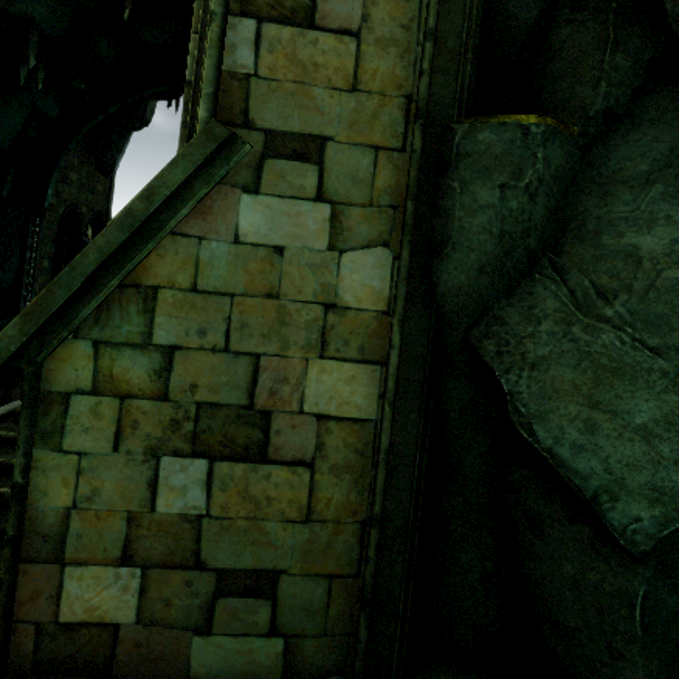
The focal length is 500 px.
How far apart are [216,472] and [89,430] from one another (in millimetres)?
953

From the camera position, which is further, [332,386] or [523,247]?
[332,386]

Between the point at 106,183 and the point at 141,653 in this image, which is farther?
the point at 106,183

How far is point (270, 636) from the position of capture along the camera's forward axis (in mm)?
4067

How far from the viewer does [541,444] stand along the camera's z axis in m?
3.09

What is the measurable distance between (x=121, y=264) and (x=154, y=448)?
137cm

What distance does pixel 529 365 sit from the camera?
3.30 meters

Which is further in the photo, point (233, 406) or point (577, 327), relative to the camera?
point (233, 406)

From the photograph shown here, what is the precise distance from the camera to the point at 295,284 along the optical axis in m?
3.75

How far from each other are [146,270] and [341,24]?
2358 mm

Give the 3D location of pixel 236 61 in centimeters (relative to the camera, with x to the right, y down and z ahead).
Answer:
(-77, -208, 354)

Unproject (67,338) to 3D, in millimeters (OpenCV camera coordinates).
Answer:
(-1940, -35, 3745)

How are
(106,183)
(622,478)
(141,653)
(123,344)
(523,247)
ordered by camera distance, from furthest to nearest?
(106,183), (141,653), (123,344), (523,247), (622,478)

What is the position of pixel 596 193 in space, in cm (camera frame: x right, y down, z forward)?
(188, -108, 340)

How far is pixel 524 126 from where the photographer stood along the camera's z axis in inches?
129

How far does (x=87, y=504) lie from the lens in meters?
3.89

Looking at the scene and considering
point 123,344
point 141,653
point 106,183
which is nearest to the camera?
point 123,344

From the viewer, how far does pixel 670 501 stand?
277 cm

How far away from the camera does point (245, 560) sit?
13.1 feet

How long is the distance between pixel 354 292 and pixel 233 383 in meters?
1.13

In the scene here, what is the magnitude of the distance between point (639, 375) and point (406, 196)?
199 cm

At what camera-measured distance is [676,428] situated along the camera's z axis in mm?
2847

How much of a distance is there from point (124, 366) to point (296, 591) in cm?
212
